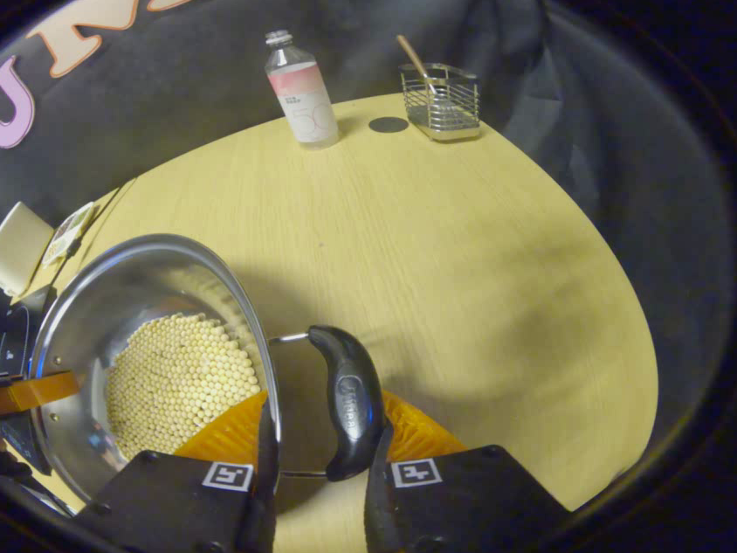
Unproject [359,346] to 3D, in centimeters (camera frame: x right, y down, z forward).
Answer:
(-0.3, 3.4, 11.9)

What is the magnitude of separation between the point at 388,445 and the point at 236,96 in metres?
0.542

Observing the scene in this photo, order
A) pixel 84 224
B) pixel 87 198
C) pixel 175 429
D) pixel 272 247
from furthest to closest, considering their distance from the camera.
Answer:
pixel 87 198
pixel 84 224
pixel 272 247
pixel 175 429

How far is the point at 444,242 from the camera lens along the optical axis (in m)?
0.225

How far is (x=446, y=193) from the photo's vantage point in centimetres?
25.6

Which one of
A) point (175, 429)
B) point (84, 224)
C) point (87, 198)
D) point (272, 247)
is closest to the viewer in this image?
point (175, 429)

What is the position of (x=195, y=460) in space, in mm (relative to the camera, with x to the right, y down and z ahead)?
(-49, 66, 56)

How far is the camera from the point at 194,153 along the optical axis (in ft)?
1.328

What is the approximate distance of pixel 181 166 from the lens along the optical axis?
0.385 metres

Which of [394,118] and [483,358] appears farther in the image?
[394,118]

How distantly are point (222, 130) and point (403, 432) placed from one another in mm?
561

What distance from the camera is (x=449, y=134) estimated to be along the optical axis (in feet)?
0.952

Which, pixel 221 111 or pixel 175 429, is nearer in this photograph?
pixel 175 429

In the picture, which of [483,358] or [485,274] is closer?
[483,358]

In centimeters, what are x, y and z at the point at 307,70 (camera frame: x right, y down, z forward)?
(-5.2, -26.3, 22.8)

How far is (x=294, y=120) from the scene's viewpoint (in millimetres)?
288

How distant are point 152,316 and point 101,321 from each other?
0.062 meters

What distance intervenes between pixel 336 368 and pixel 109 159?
63.0 cm

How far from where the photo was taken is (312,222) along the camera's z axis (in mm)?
255

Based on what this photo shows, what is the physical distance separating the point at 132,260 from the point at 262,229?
131 mm

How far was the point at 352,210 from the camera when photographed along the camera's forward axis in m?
0.257

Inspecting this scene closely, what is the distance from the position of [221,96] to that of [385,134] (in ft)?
0.971

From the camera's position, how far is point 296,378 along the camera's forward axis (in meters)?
0.174
